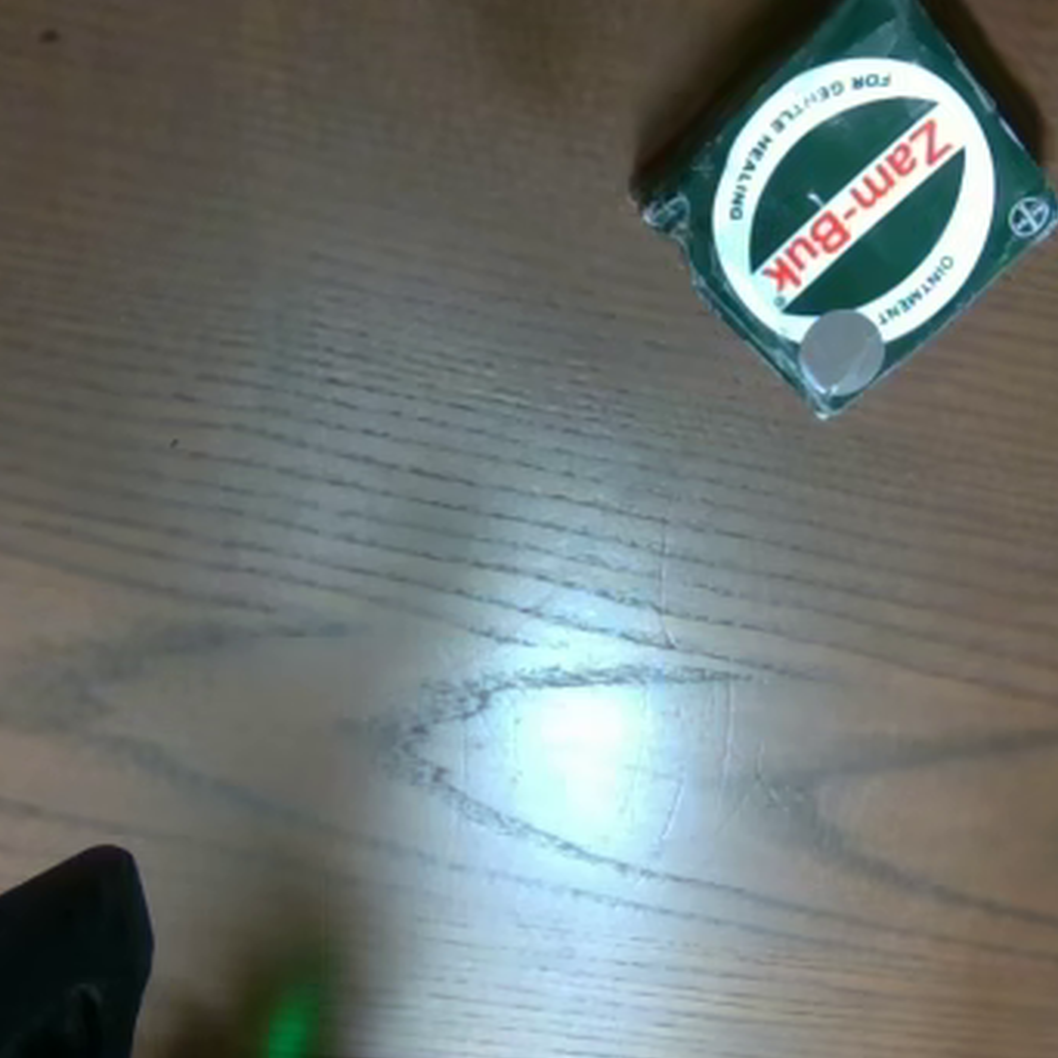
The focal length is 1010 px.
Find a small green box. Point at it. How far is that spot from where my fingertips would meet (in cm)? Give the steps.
Where the fingertips would meet: at (613, 908), depth ≈ 9.5 cm
Small green box: at (852, 199), depth ≈ 19.6 cm
Forward = object depth - fingertip depth = 19.6 - 9.5 = 10.1 cm
Right of the fingertips ≈ 4.6 cm
Down from the fingertips ≈ -10.3 cm
Straight-line distance = sqrt(forward^2 + right^2 + down^2) = sqrt(10.1^2 + 4.6^2 + (-10.3)^2) = 15.1 cm
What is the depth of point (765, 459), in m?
0.245
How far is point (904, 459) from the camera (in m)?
0.246
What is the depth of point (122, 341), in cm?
22.8
